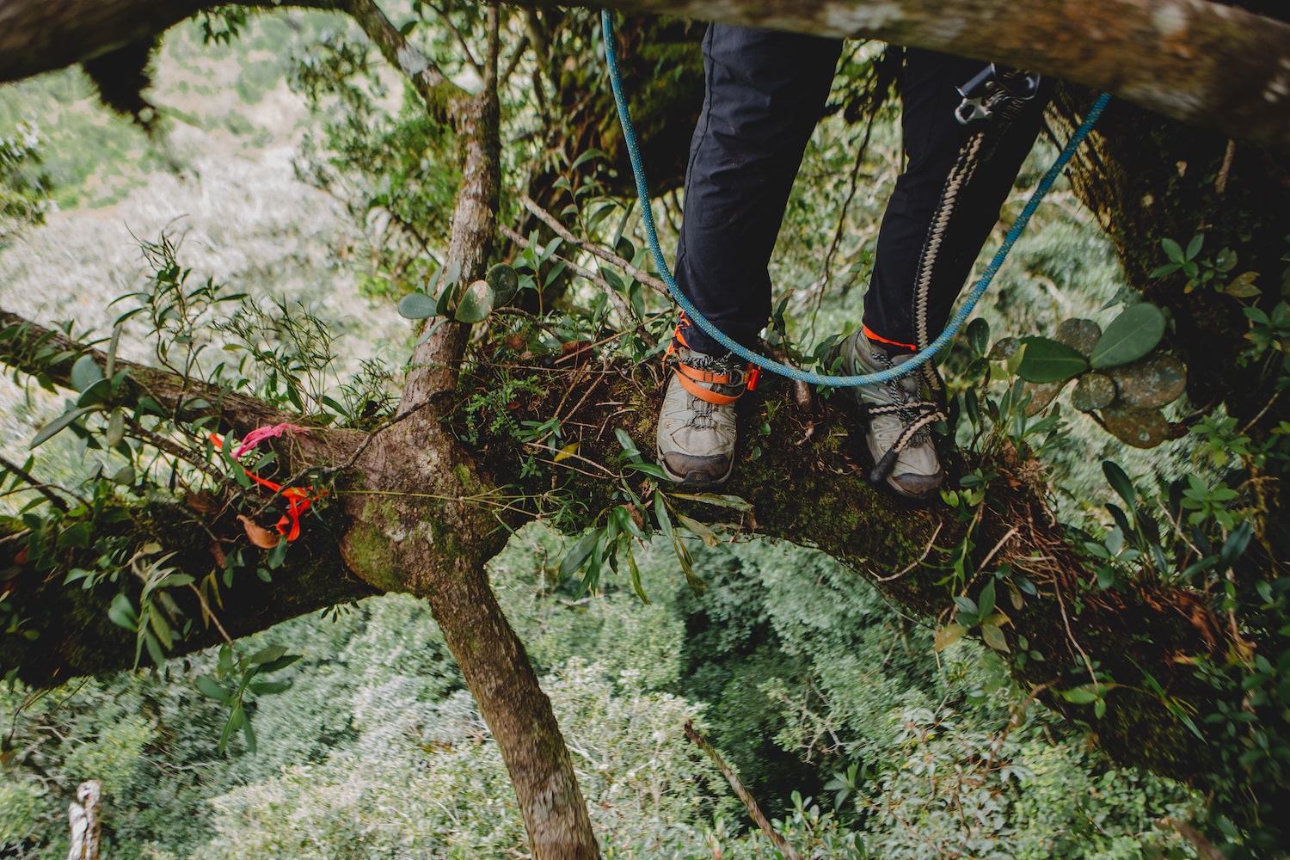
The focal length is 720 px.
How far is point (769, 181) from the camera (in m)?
0.845
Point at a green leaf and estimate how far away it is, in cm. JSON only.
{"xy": [717, 500], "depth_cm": 97.5}
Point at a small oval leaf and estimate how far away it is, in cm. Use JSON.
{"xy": [1129, 335], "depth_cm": 90.8}
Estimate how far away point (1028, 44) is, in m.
0.531
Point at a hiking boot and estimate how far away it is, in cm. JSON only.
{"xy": [894, 420], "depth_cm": 101.8}
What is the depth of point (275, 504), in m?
0.910
